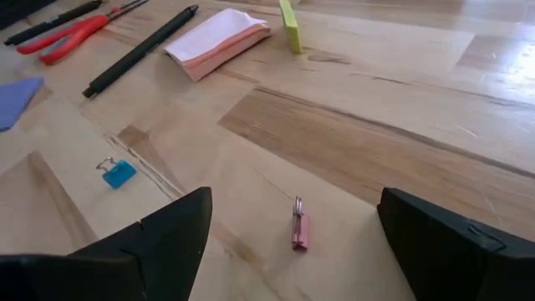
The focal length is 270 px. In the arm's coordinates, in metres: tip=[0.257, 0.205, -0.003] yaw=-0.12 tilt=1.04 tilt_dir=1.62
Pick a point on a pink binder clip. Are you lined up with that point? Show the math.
Pink binder clip: at (299, 229)
Going straight down, the gripper lands at: (304, 210)
Error right in the picture: about -0.002 m
Error up in the picture: about -0.008 m
Picture right, in the arm's axes = (cos(yaw), sin(yaw)) = (cos(-0.12), sin(-0.12)) = (0.993, -0.120)
Picture up, in the arm's axes = (-sin(yaw), cos(yaw)) = (0.120, 0.993)
Move = error right * picture right + error up * picture up = -0.002 * (0.993, -0.120) + (-0.008) * (0.120, 0.993) = (-0.003, -0.008) m
Target = tip + move = (0.257, 0.205) + (-0.003, -0.008) = (0.254, 0.197) m
Distance to move = sqrt((-0.003)^2 + (-0.008)^2) = 0.009 m
Lined up (within 0.02 m)? 0.009 < 0.02, so yes
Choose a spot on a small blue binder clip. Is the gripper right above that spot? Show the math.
Small blue binder clip: at (115, 176)
Going straight down, the gripper lands at: (304, 210)
Error right in the picture: about -0.107 m
Error up in the picture: about 0.032 m
Picture right, in the arm's axes = (cos(yaw), sin(yaw)) = (cos(-0.12), sin(-0.12)) = (0.993, -0.120)
Picture up, in the arm's axes = (-sin(yaw), cos(yaw)) = (0.120, 0.993)
Move = error right * picture right + error up * picture up = -0.107 * (0.993, -0.120) + 0.032 * (0.120, 0.993) = (-0.102, 0.045) m
Target = tip + move = (0.257, 0.205) + (-0.102, 0.045) = (0.155, 0.250) m
Distance to move = sqrt((-0.102)^2 + 0.045^2) = 0.111 m
Lined up (within 0.02 m)? 0.111 >= 0.02, so no
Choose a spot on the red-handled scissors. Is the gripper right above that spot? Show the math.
Red-handled scissors: at (65, 40)
Going straight down, the gripper lands at: (304, 210)
Error right in the picture: about -0.267 m
Error up in the picture: about 0.247 m
Picture right, in the arm's axes = (cos(yaw), sin(yaw)) = (cos(-0.12), sin(-0.12)) = (0.993, -0.120)
Picture up, in the arm's axes = (-sin(yaw), cos(yaw)) = (0.120, 0.993)
Move = error right * picture right + error up * picture up = -0.267 * (0.993, -0.120) + 0.247 * (0.120, 0.993) = (-0.235, 0.277) m
Target = tip + move = (0.257, 0.205) + (-0.235, 0.277) = (0.022, 0.482) m
Distance to move = sqrt((-0.235)^2 + 0.277^2) = 0.363 m
Lined up (within 0.02 m)? 0.363 >= 0.02, so no
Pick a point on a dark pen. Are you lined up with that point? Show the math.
Dark pen: at (149, 44)
Going straight down, the gripper lands at: (304, 210)
Error right in the picture: about -0.135 m
Error up in the picture: about 0.185 m
Picture right, in the arm's axes = (cos(yaw), sin(yaw)) = (cos(-0.12), sin(-0.12)) = (0.993, -0.120)
Picture up, in the arm's axes = (-sin(yaw), cos(yaw)) = (0.120, 0.993)
Move = error right * picture right + error up * picture up = -0.135 * (0.993, -0.120) + 0.185 * (0.120, 0.993) = (-0.112, 0.200) m
Target = tip + move = (0.257, 0.205) + (-0.112, 0.200) = (0.145, 0.405) m
Distance to move = sqrt((-0.112)^2 + 0.200^2) = 0.229 m
Lined up (within 0.02 m)? 0.229 >= 0.02, so no
